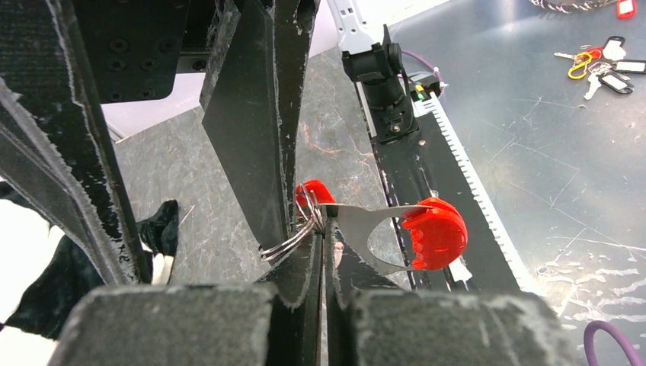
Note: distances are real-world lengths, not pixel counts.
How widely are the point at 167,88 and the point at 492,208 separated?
0.417m

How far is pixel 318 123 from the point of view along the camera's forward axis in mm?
659

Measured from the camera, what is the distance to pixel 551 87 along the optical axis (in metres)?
0.502

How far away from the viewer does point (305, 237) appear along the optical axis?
0.386 ft

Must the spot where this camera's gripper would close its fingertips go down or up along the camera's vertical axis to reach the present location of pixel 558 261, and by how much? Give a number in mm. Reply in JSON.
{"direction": "down", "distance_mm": 68}

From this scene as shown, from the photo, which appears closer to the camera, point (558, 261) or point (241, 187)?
point (241, 187)

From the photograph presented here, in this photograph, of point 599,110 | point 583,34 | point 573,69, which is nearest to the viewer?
point 599,110

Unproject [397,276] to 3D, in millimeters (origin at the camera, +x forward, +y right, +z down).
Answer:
(428, 90, 120)

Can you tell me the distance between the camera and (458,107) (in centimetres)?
54.8

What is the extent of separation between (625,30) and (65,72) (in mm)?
714

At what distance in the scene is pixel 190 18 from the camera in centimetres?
12.4

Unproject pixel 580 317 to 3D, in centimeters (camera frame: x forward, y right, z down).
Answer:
(33.2, 25.7, 13.6)

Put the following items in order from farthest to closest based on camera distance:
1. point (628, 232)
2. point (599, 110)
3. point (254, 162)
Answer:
point (599, 110), point (628, 232), point (254, 162)

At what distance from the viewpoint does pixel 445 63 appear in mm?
621

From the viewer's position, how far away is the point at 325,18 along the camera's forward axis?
0.785 metres

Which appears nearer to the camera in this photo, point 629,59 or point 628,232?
point 628,232

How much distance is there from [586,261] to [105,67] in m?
0.453

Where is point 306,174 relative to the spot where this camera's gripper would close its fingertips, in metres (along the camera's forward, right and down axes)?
(0.443, -0.037, -0.036)

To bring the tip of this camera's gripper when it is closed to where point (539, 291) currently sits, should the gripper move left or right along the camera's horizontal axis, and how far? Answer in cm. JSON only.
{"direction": "right", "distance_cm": 23.4}

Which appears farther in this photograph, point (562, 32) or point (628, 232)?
point (562, 32)

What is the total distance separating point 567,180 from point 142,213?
76.3 cm

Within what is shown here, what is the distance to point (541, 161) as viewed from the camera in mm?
442

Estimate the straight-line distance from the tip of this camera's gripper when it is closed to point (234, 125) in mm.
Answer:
61

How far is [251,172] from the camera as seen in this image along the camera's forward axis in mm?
112

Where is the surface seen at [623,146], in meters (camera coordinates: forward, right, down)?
(0.412, 0.373, -0.047)

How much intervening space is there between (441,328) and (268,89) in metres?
0.079

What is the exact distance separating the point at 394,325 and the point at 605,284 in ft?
1.406
